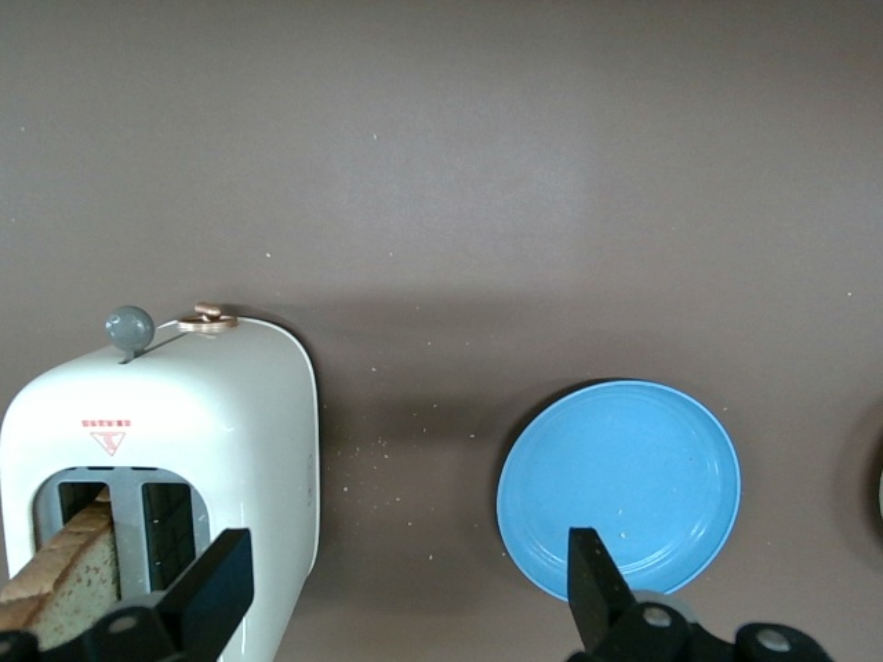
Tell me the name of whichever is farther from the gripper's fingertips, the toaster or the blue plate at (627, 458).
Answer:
the blue plate
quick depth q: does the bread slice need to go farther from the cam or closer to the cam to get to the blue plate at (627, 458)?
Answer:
farther
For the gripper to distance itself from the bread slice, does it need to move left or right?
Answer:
right
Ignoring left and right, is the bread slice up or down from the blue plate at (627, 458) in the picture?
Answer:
down
